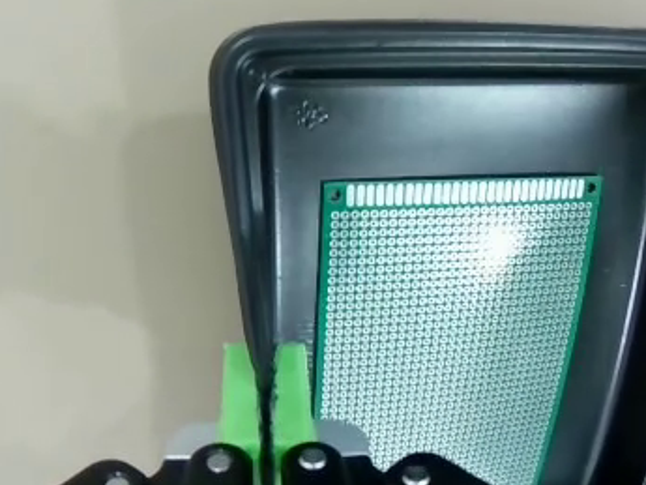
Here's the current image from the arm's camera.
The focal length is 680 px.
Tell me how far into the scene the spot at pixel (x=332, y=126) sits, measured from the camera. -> 154 mm
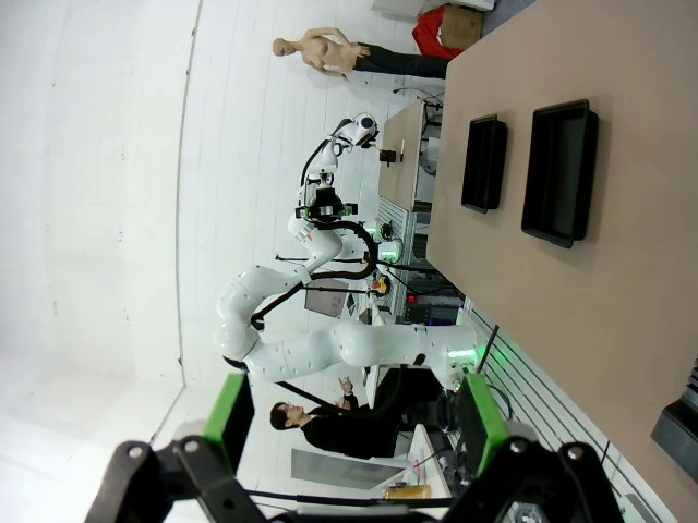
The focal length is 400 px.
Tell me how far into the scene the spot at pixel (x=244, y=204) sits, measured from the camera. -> 3349 mm
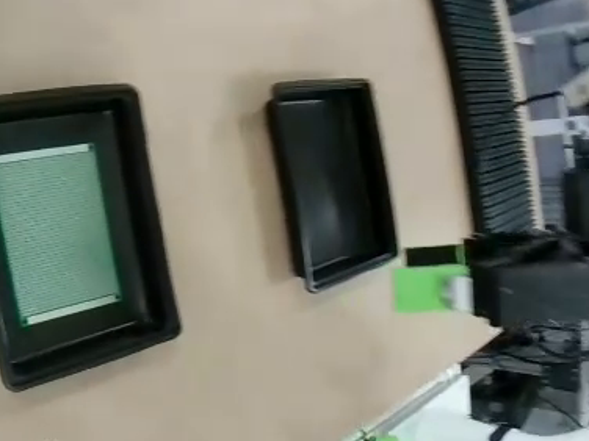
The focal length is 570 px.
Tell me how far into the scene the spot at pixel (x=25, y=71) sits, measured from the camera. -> 360 mm
